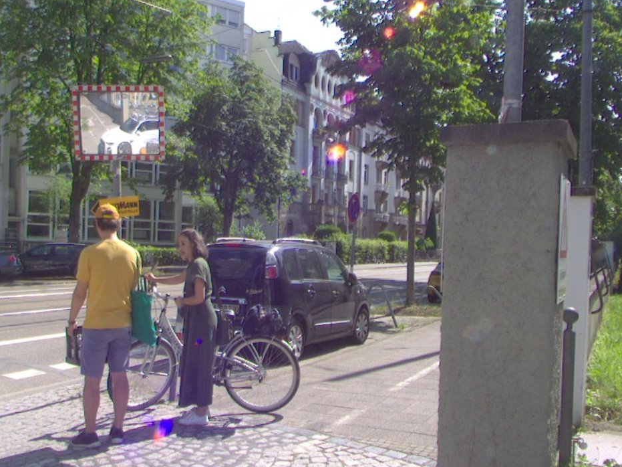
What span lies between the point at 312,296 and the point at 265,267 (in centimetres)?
100

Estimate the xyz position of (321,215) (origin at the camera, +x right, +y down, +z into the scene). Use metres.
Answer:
(0.84, -1.64, 61.98)

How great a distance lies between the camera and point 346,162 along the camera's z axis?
7108cm

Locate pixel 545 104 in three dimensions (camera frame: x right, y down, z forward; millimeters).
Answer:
(9500, -5041, 28129)

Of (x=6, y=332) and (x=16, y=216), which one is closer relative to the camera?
(x=6, y=332)

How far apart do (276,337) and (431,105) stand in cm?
1130

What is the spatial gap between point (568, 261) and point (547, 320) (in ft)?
0.78

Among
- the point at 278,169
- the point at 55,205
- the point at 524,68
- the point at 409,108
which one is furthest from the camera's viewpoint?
the point at 278,169

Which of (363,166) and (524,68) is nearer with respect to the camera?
(524,68)

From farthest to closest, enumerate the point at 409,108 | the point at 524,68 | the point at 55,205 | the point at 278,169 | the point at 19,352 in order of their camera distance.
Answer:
the point at 278,169
the point at 55,205
the point at 409,108
the point at 19,352
the point at 524,68

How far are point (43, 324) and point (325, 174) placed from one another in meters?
55.7

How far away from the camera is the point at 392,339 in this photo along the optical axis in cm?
1152

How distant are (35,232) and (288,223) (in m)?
23.4

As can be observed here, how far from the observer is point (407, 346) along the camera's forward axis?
35.3 ft

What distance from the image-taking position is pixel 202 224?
47.1m

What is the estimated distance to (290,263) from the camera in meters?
8.99

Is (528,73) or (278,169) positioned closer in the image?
(528,73)

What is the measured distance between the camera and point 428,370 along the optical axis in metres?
8.40

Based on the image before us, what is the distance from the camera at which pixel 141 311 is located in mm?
4894

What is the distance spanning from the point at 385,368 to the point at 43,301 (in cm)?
1010

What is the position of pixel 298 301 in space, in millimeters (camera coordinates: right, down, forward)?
(-184, 891, 8921)

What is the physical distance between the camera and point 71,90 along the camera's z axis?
19.9ft

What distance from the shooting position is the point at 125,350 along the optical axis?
4886 mm
